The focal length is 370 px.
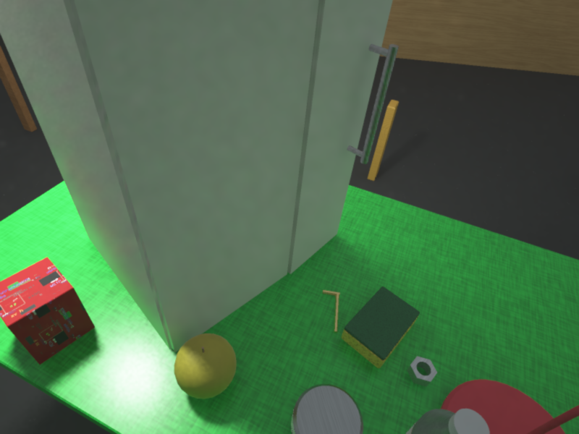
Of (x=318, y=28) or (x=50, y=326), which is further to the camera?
(x=50, y=326)

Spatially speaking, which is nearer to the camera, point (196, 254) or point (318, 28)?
point (318, 28)

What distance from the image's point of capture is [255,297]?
0.594 m

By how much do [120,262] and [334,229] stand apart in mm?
369

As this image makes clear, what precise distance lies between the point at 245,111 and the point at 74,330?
392mm

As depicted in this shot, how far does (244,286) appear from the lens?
551 millimetres

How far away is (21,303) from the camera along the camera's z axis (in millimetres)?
446

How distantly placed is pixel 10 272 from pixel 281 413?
0.486 meters

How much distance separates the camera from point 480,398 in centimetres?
48.6

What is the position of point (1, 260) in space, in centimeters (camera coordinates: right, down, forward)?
(-48.0, 7.2, 60.9)

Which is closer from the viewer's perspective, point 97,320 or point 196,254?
point 196,254

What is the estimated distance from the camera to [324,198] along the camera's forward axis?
579mm

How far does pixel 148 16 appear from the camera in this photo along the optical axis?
0.251 metres

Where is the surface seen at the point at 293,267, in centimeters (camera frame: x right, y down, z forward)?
(0.7, 8.6, 62.5)

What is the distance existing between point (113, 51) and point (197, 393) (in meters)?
0.377

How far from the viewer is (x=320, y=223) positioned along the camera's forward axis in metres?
0.621

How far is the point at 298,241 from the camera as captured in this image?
585 mm

